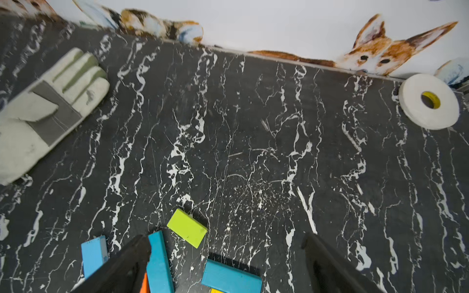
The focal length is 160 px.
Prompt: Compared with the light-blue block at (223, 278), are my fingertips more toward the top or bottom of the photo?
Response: Top

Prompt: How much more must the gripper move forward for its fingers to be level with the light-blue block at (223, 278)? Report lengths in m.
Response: 0.078 m

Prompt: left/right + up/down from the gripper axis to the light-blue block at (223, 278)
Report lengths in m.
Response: Left 0.007 m / down 0.187 m

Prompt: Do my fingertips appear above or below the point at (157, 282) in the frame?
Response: Above

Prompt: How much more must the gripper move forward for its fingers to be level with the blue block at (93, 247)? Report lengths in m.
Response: 0.098 m

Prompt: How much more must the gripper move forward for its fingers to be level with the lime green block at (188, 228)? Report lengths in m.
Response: 0.121 m

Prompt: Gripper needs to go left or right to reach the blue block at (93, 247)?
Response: Left

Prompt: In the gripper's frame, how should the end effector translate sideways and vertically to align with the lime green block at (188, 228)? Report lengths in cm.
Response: Left 6.5 cm / down 13.9 cm

